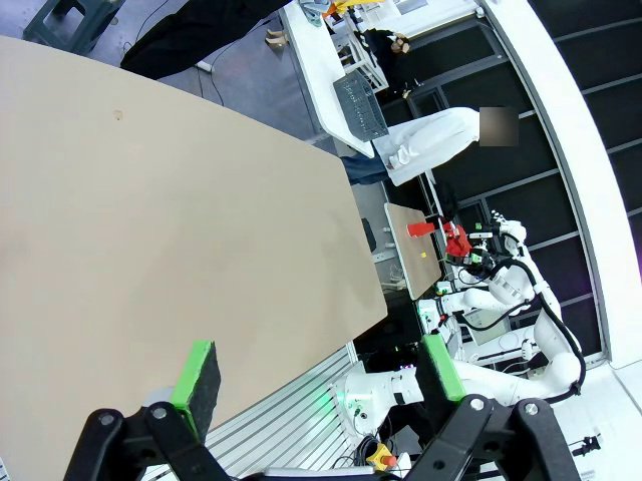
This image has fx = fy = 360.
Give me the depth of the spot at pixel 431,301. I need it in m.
2.18 m
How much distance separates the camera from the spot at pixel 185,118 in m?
0.62 m
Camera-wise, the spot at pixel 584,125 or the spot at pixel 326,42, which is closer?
The spot at pixel 326,42
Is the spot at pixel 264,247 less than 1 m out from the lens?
Yes
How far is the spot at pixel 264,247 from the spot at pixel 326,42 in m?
1.44 m
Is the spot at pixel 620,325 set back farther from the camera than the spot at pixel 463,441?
Yes
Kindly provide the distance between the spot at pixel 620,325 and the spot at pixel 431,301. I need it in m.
2.51 m
